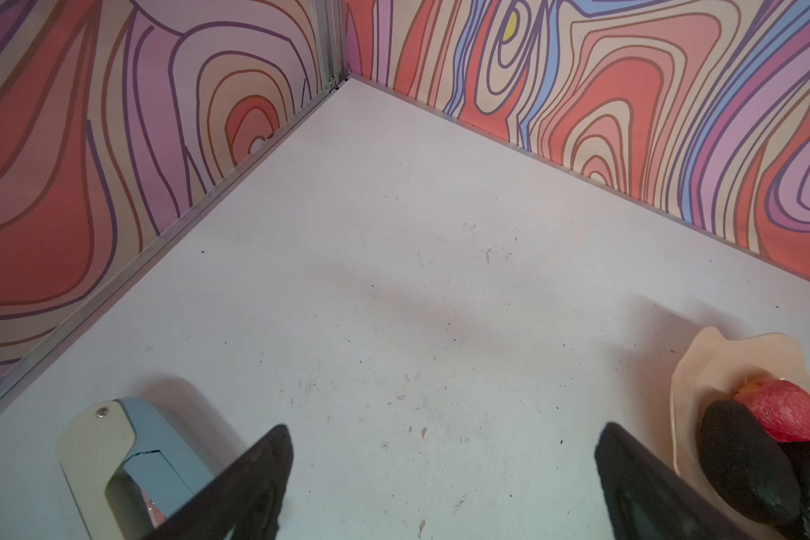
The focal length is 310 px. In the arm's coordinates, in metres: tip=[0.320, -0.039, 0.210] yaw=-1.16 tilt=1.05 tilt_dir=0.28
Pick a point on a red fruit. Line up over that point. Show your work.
Red fruit: pixel (783, 413)
Going straight down, the gripper lands at: (388, 470)
Offset right in the picture ≈ 0.353 m
Offset up in the picture ≈ 0.036 m
Picture right, in the arm's axes = (cos(yaw), sin(yaw)) = (cos(-1.16), sin(-1.16)) = (0.399, -0.917)
Picture up, in the arm's axes = (-sin(yaw), cos(yaw)) = (0.917, 0.399)
Move = offset right × picture right + offset up × picture up = 0.353 × (0.399, -0.917) + 0.036 × (0.917, 0.399) = (0.174, -0.309) m
Target = tip + move = (0.320, -0.039) + (0.174, -0.309) = (0.494, -0.348) m
Distance to move = √(0.174² + (-0.309)²) = 0.355 m
Lined up before moving (within 0.02 m)? 0.355 ≥ 0.02, so no
